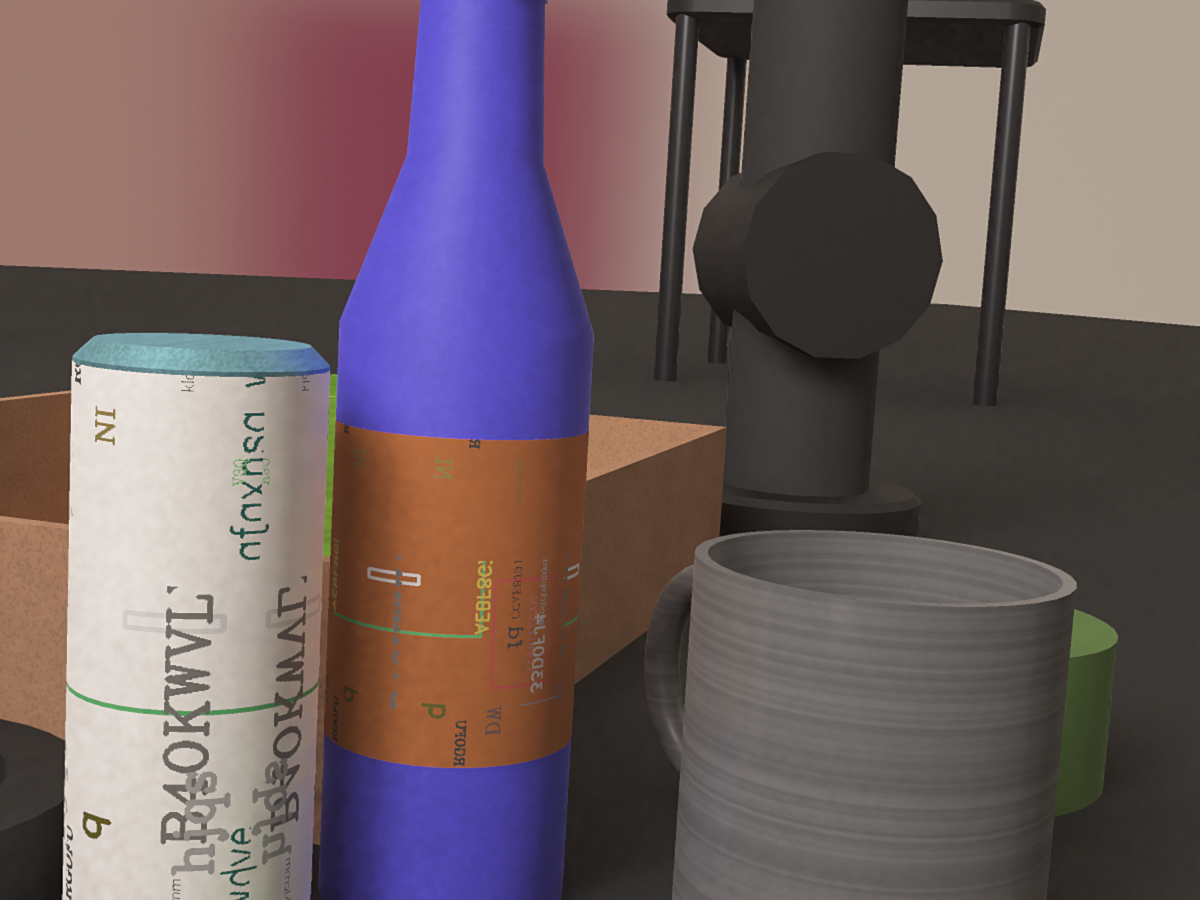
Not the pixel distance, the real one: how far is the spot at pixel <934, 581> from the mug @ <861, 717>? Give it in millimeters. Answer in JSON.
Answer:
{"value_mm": 85}
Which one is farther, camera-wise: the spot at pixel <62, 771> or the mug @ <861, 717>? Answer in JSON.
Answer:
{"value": "spot at pixel <62, 771>"}
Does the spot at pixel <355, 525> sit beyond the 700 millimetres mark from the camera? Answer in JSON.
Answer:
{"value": false}
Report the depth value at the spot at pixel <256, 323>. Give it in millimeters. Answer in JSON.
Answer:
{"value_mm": 2652}
